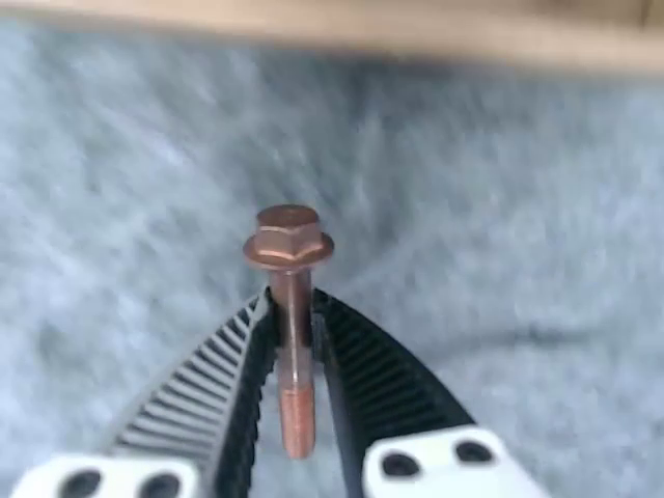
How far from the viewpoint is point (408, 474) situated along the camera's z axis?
0.072 metres

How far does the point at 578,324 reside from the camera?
0.403 ft

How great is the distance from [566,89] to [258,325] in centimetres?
8.5

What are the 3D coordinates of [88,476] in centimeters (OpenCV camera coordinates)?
(-3.5, 3.4, 7.0)

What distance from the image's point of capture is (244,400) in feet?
0.294

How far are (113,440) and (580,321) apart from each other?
0.364 ft

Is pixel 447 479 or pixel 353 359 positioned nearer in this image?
pixel 447 479

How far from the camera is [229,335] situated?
0.102m

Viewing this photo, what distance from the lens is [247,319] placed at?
10.8 cm

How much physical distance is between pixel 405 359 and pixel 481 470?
0.028m

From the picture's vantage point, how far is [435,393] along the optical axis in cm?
8.7

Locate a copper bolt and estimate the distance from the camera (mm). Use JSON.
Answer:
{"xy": [293, 354], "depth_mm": 118}

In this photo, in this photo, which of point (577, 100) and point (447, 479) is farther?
point (577, 100)

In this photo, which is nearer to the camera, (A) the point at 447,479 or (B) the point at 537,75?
(A) the point at 447,479

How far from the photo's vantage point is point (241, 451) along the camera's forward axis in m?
0.084

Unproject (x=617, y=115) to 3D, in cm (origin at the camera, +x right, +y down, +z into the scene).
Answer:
(6.4, -2.9, 10.4)

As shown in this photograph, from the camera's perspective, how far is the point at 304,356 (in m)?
0.119

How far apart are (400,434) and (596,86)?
3.28 inches
